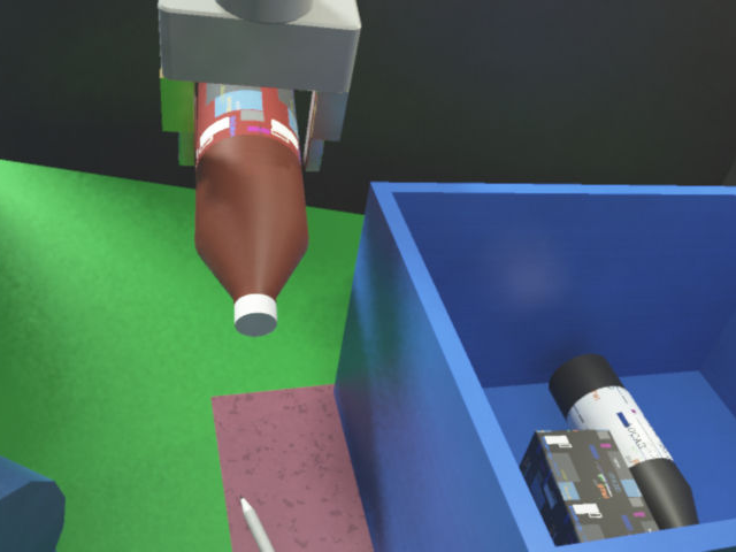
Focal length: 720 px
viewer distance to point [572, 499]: 488 millimetres
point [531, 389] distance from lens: 680 millimetres
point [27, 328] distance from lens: 651 millimetres
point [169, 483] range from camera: 549 millimetres
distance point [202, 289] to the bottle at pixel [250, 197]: 222 millimetres
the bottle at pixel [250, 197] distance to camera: 533 millimetres
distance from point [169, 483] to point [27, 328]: 216 millimetres
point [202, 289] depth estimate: 728 millimetres
